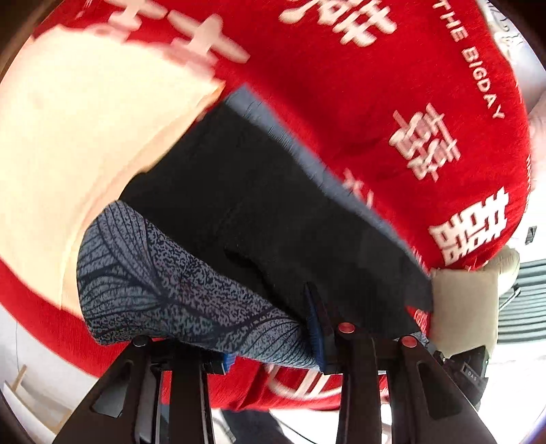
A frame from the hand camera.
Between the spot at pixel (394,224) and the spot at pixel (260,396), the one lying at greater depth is the spot at pixel (394,224).
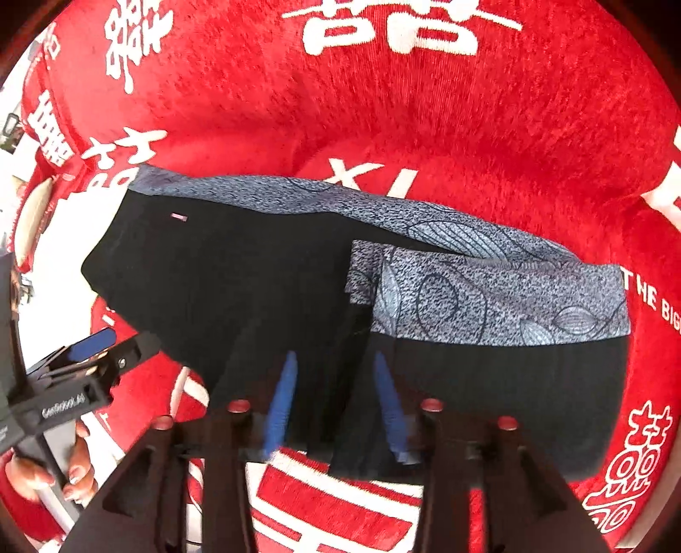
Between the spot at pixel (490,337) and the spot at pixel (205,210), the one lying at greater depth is the spot at pixel (205,210).
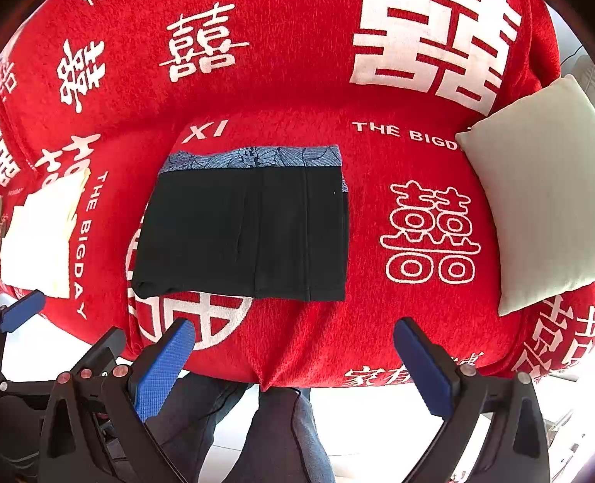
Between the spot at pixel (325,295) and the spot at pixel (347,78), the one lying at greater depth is the spot at pixel (347,78).
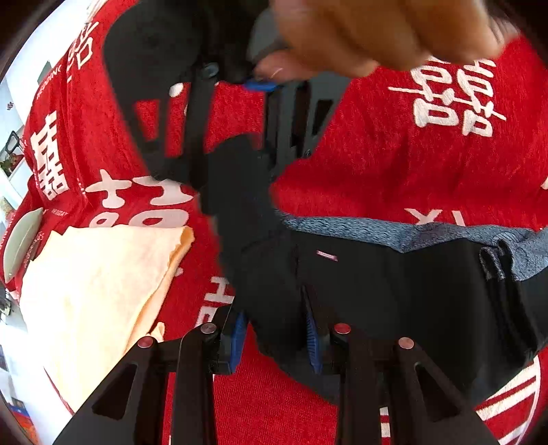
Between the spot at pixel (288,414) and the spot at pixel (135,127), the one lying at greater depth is the spot at pixel (288,414).
